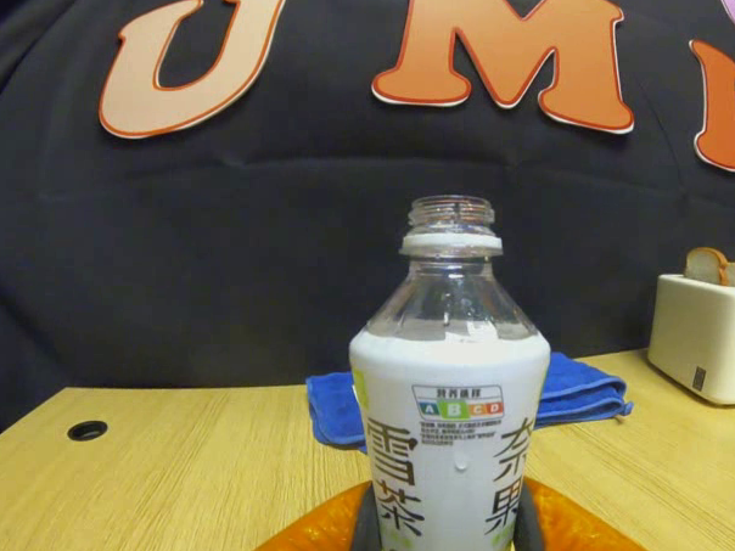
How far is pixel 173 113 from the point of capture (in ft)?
1.408

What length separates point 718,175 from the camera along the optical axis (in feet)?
1.498

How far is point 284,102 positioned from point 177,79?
0.174m

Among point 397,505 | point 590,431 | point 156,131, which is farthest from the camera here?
point 156,131

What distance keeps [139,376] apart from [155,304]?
12.5 centimetres

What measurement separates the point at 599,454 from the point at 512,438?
0.270 m

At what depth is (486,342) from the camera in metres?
0.091

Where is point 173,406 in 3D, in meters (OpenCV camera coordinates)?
(-0.255, 0.174, 0.425)

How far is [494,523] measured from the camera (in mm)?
91

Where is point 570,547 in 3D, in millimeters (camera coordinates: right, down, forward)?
(52, 85, 71)

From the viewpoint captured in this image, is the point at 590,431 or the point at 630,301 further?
the point at 630,301

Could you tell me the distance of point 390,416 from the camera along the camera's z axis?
0.313 feet

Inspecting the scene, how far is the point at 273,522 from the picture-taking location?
0.721 ft

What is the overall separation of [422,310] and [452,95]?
0.450 meters

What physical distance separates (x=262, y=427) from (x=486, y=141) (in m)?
0.468

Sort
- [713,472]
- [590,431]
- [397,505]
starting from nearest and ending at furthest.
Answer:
[397,505] → [713,472] → [590,431]

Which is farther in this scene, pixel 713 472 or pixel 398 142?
pixel 398 142

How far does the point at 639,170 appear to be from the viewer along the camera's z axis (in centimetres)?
44.7

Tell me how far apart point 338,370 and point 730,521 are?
465 mm

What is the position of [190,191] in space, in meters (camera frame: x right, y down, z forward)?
(-0.224, -0.122, 0.443)

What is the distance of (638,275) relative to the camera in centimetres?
48.2

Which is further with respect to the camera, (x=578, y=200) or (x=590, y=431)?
(x=578, y=200)

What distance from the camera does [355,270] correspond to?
0.474m
